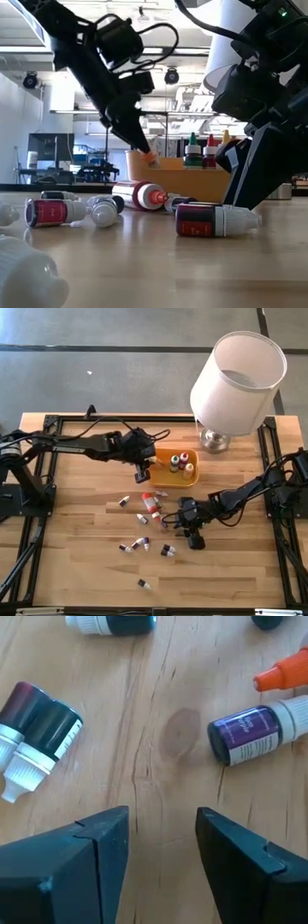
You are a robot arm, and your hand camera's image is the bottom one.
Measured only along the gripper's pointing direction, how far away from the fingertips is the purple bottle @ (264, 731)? I'd say 0.010 m.
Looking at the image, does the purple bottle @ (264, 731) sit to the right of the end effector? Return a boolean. True
